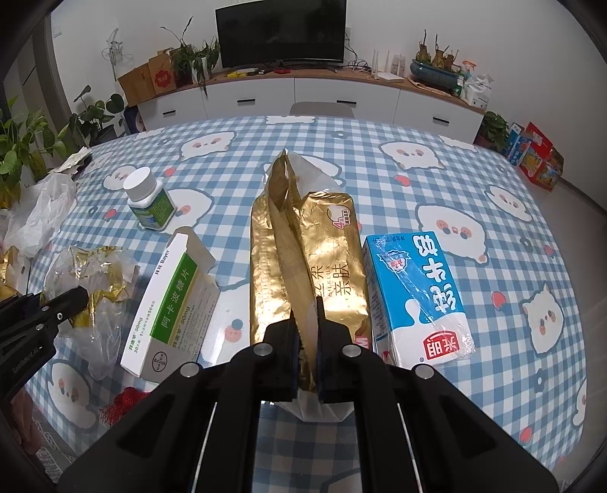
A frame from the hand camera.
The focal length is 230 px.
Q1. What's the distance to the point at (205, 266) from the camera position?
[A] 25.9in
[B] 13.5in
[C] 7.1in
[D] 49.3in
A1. [C] 7.1in

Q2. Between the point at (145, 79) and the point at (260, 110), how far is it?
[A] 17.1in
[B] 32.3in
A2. [B] 32.3in

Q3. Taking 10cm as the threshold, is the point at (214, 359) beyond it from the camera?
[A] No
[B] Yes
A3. [B] Yes

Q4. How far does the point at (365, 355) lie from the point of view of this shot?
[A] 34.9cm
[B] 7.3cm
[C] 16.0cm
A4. [B] 7.3cm

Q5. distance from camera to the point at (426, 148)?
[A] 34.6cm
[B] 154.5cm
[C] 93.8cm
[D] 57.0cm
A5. [A] 34.6cm

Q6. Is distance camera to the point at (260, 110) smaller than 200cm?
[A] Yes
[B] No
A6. [A] Yes

